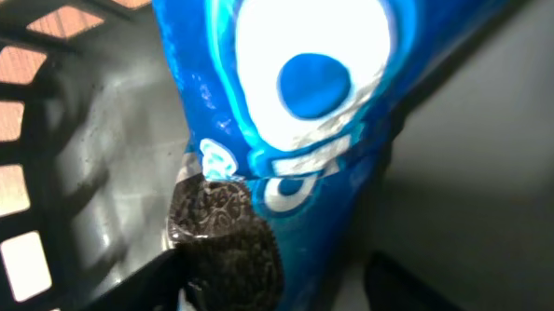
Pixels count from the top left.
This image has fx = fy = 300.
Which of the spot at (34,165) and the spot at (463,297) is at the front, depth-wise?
the spot at (463,297)

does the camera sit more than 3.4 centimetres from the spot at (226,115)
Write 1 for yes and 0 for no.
1

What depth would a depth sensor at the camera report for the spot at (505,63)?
7.8 centimetres

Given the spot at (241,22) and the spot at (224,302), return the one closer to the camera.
the spot at (241,22)

